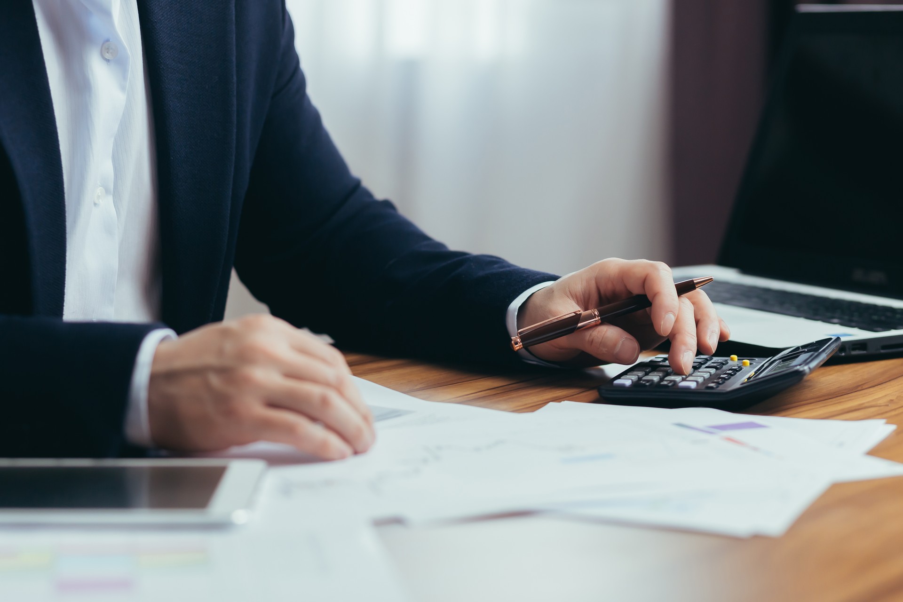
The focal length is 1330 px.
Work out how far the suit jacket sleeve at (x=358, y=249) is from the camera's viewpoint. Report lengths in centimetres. about 106.2 centimetres
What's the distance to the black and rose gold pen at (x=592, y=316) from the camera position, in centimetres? about 88.3 centimetres
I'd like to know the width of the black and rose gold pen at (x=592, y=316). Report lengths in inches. about 0.4 inches
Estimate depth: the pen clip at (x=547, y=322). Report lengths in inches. about 34.7 inches
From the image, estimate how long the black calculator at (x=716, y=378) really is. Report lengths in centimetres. about 15.0 centimetres
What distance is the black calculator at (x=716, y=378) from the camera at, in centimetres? about 82.5 centimetres
